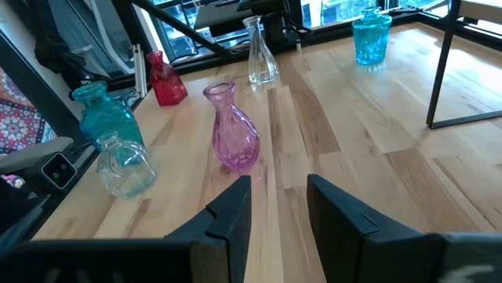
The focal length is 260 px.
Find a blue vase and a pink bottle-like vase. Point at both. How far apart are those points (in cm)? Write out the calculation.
Blue vase: at (372, 26), depth ≈ 47.0 cm
Pink bottle-like vase: at (236, 138), depth ≈ 30.7 cm
Difference across the image ≈ 31.9 cm
Depth difference = 47.0 - 30.7 = 16.3 cm
Total distance = √(difference across the image² + depth difference²) = √(31.9² + 16.3²) = 35.8 cm
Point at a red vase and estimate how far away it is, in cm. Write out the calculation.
Location: (168, 86)
Edge pixels: (151, 84), (175, 72)
Size in pixels = √((175 - 151)² + (84 - 72)²) = 27 px
True size ≈ 5.9 cm
Distance from the camera = focal length · true size / size in pixels = 260 · 5.9 / 27 = 56.8 cm
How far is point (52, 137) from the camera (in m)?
2.097
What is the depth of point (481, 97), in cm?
34.7
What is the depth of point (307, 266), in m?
0.218
